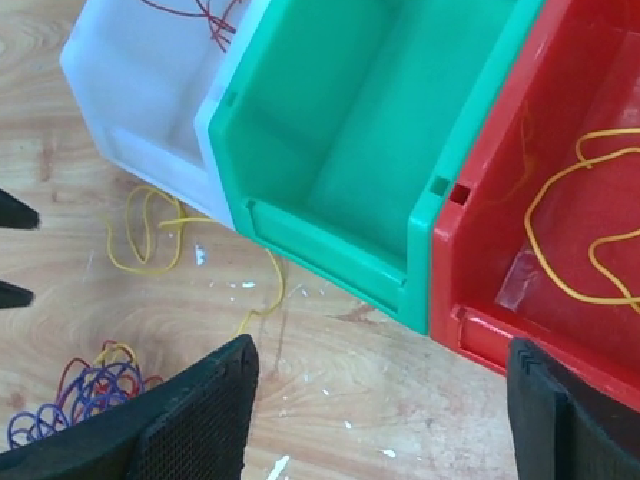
* **distance camera to the spot at (x=577, y=440) (centimetres):** 8.2
* **further back: the spot at (x=288, y=102) or the spot at (x=593, y=278):** spot at (x=288, y=102)
* **estimated depth of the spot at (x=519, y=280) (centimetres):** 27.4
